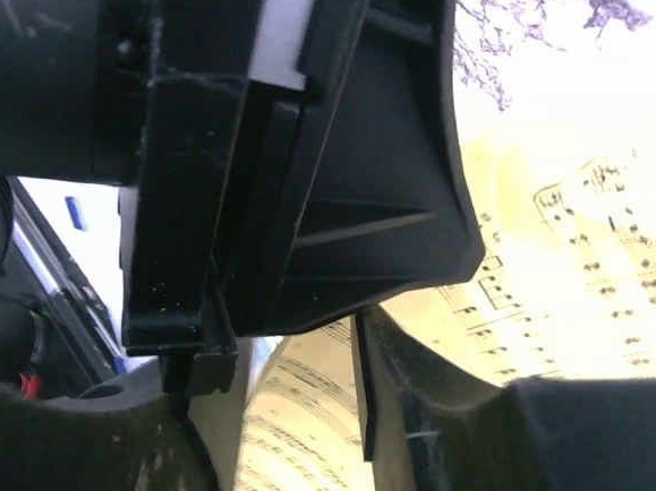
How far is point [27, 347] from where the picture was taken? In cm, please.
About 32 cm.
What distance is point [189, 40] from the camera at? In cm, please.
About 5 cm.
Please report the distance between the lens and point [601, 26]. In cm, please.
About 27 cm.
Depth comparison between point [24, 283] and point [544, 103]: which is farther?
Point [24, 283].
As seen in the photo, which lies farther from the camera: point [448, 186] or point [598, 361]?
Point [598, 361].
Based on this photo, what's the distance between point [27, 347] and point [24, 283]? In cm, please.
About 6 cm.
Report the point-to-point distance between point [448, 186] and point [544, 103]. In cm, please.
About 21 cm.
